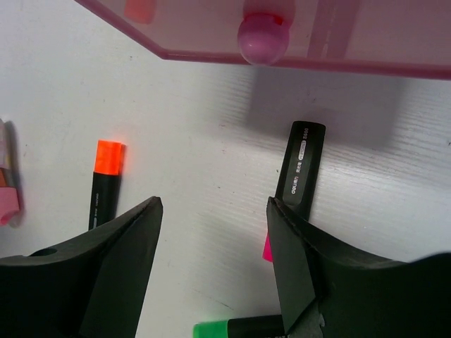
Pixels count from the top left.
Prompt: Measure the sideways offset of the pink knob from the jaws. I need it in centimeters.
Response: 2.0 cm to the right

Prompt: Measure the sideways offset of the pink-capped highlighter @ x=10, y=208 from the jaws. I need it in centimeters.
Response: 24.7 cm to the left

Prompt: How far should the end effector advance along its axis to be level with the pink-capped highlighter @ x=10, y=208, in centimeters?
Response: 8.7 cm

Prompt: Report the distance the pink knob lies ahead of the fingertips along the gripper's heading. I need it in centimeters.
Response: 1.7 cm

